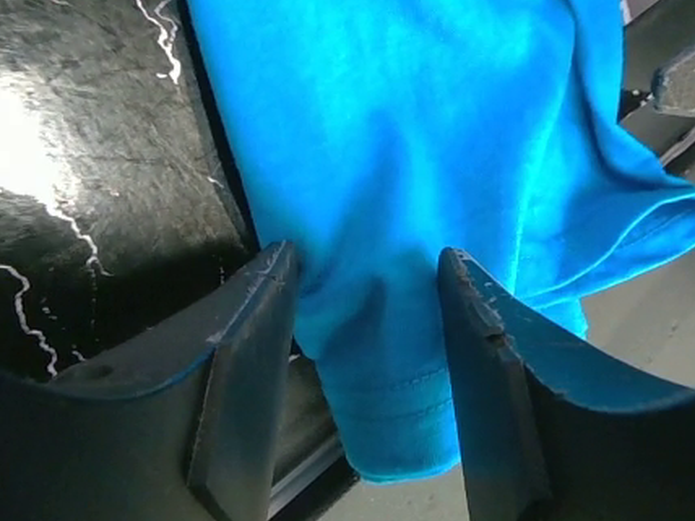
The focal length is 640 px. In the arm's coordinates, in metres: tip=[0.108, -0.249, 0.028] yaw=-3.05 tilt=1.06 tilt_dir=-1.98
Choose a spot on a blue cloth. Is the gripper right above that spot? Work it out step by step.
Blue cloth: at (411, 47)
Where the gripper would land: (367, 264)
Offset right in the image ≈ 0.017 m
Offset up in the image ≈ 0.055 m
Image right, in the arm's axes = (cos(yaw), sin(yaw)) = (cos(-3.05), sin(-3.05)) = (-0.996, -0.091)
Image up, in the arm's axes = (-sin(yaw), cos(yaw)) = (0.091, -0.996)
Move = offset right · image right + offset up · image up = 0.017 · (-0.996, -0.091) + 0.055 · (0.091, -0.996) = (-0.012, -0.056) m
New position = tip + move = (0.108, -0.249) + (-0.012, -0.056) = (0.096, -0.305) m
Length of the move = √((-0.012)² + (-0.056)²) = 0.057 m
Lined up (within 0.02 m)? 0.057 ≥ 0.02, so no
